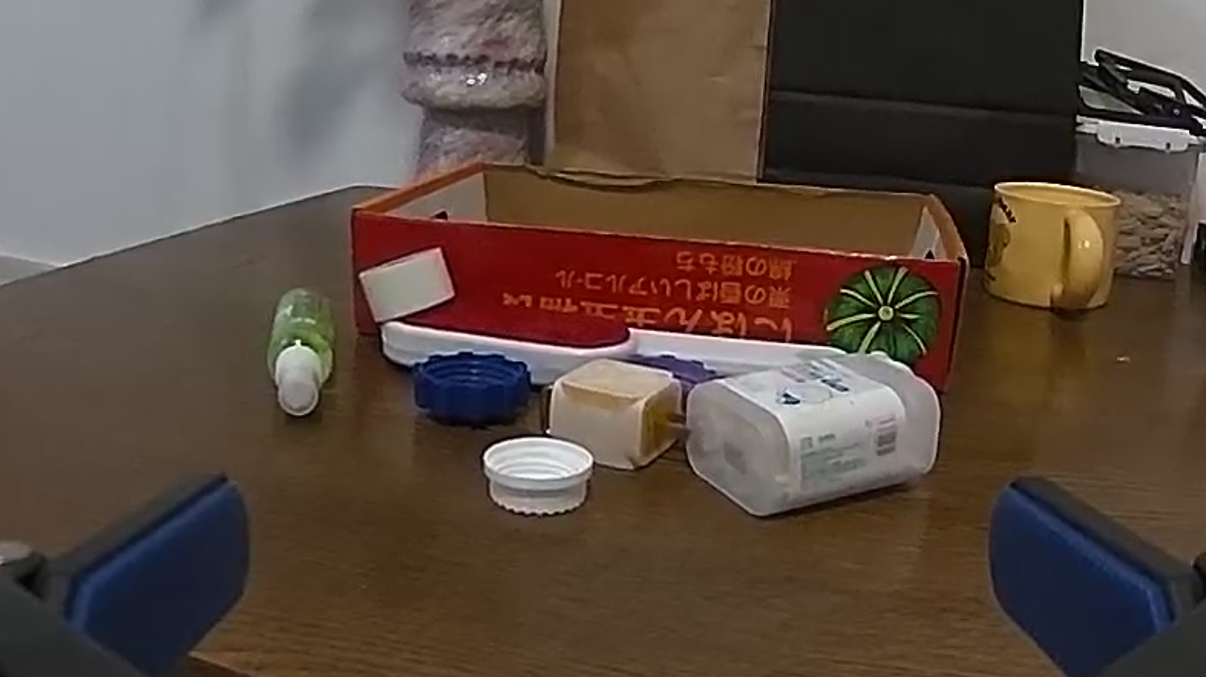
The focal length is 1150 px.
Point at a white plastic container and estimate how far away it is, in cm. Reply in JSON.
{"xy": [814, 431], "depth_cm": 42.0}
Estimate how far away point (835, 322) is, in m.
0.58
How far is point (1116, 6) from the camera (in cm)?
94.4
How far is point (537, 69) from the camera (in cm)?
104.1
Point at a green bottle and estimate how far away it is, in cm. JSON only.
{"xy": [301, 346], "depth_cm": 52.1}
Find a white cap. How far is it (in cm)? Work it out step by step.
Location: (538, 472)
Edge pixels: (485, 477), (592, 477)
Apparent size = 592 - 485 = 107 px
True size ≈ 4.0 cm
Distance = focal length * true size / apparent size = 1150 * 4.0 / 107 = 43.0 cm
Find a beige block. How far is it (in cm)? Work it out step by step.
Location: (615, 411)
Edge pixels: (602, 466), (628, 362)
Apparent size = sqrt((628 - 602)^2 + (466 - 362)^2) = 107 px
True size ≈ 4.6 cm
Distance = focal length * true size / apparent size = 1150 * 4.6 / 107 = 49.4 cm
